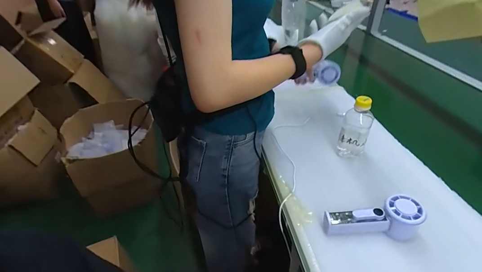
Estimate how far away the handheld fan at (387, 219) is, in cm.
42.6
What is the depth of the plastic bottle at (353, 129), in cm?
56.1
